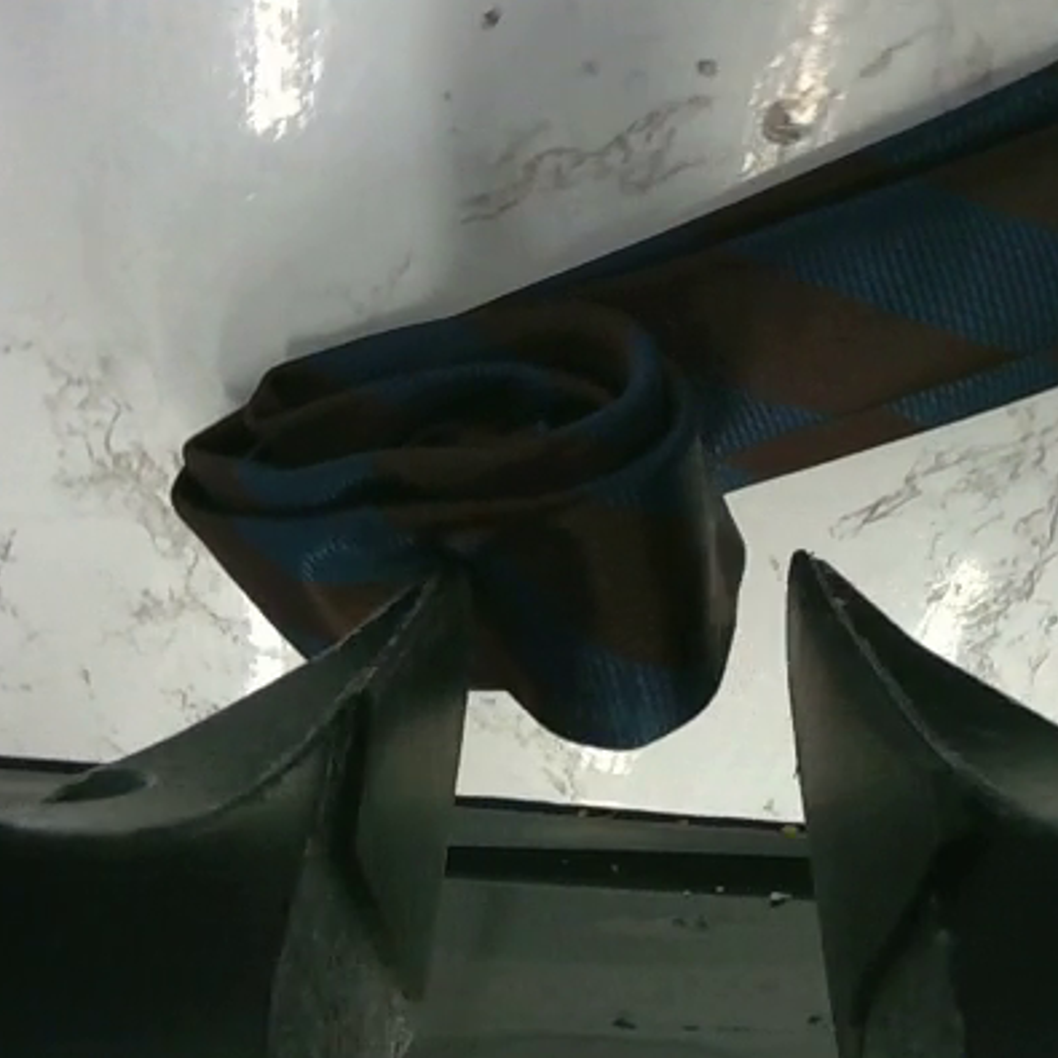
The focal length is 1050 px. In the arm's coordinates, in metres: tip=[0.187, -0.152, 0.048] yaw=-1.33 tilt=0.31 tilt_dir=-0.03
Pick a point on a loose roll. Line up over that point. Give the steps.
Loose roll: at (470, 456)
Spot straight below the gripper: (627, 587)
Gap right in the image ≈ -0.020 m
Gap up in the image ≈ 0.023 m
Image right, in the arm's axes = (cos(yaw), sin(yaw)) = (cos(-1.33), sin(-1.33)) = (0.238, -0.971)
Image up, in the arm's axes = (-sin(yaw), cos(yaw)) = (0.971, 0.238)
Move = gap right × image right + gap up × image up = -0.020 × (0.238, -0.971) + 0.023 × (0.971, 0.238) = (0.018, 0.025) m
Target = tip + move = (0.187, -0.152) + (0.018, 0.025) = (0.205, -0.127) m
Distance to move = √(0.018² + 0.025²) = 0.031 m
Lined up before moving (within 0.02 m)? 0.031 ≥ 0.02, so no
